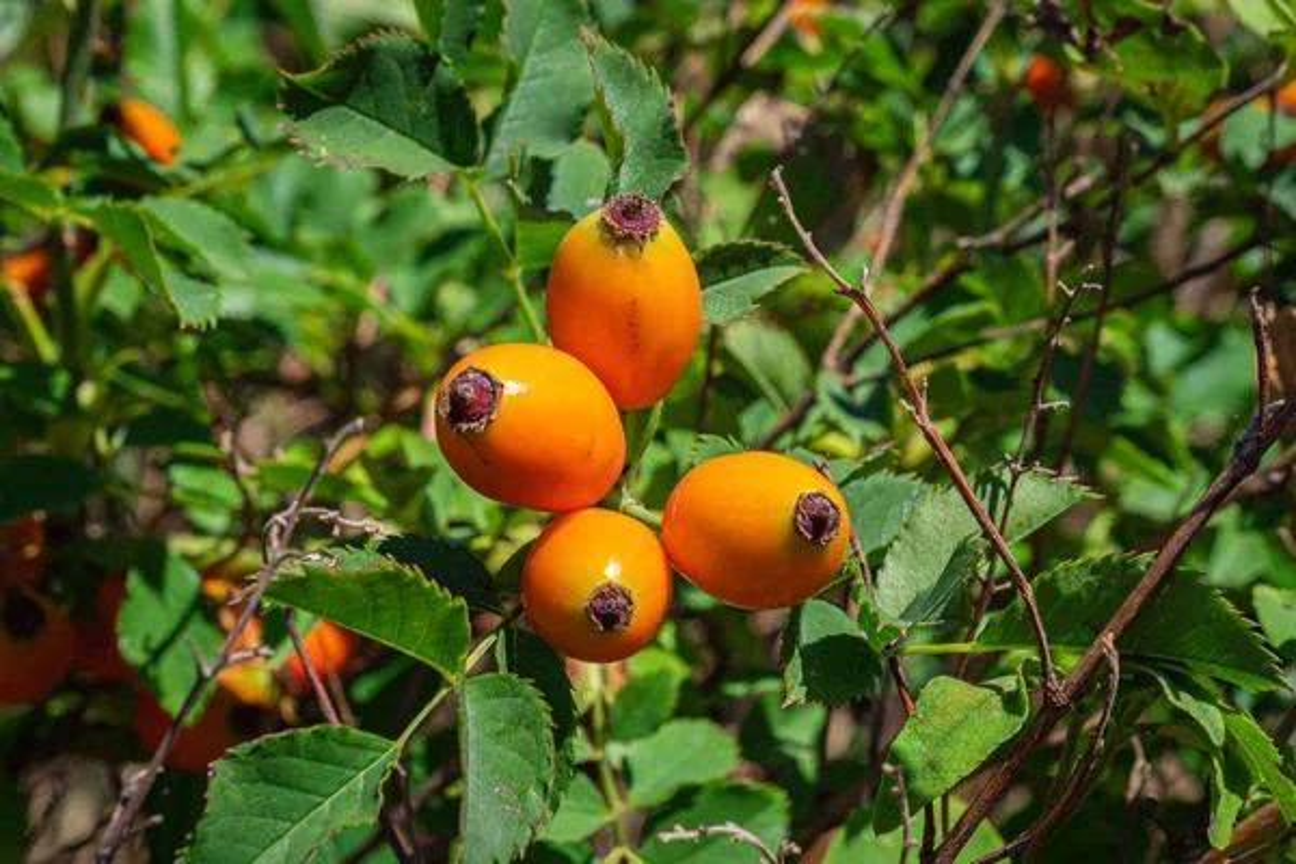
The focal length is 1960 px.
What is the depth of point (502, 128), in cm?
23.1
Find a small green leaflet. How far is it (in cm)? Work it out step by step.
Location: (1154, 631)
Endpoints: (1016, 599), (1273, 655)
Apparent size = √((1273 − 1016)² + (655 − 599)²) = 263 px
True size ≈ 2.6 cm
Depth = focal length × true size / apparent size = 1960 × 2.6 / 263 = 19.4 cm
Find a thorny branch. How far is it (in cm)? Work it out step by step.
Location: (932, 437)
Endpoints: (776, 169), (1057, 696)
Apparent size = √((1057 − 776)² + (696 − 169)²) = 597 px
True size ≈ 6.2 cm
Depth = focal length × true size / apparent size = 1960 × 6.2 / 597 = 20.4 cm
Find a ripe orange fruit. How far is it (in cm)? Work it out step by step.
Location: (625, 299)
Endpoints: (612, 199), (642, 407)
Apparent size = √((642 − 612)² + (407 − 199)²) = 210 px
True size ≈ 2.1 cm
Depth = focal length × true size / apparent size = 1960 × 2.1 / 210 = 19.6 cm
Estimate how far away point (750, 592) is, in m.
0.193
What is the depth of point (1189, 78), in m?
0.257
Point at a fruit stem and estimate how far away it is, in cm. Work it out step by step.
Location: (506, 258)
Endpoints: (465, 171), (543, 342)
Apparent size = √((543 − 465)² + (342 − 171)²) = 188 px
True size ≈ 2.1 cm
Depth = focal length × true size / apparent size = 1960 × 2.1 / 188 = 21.9 cm
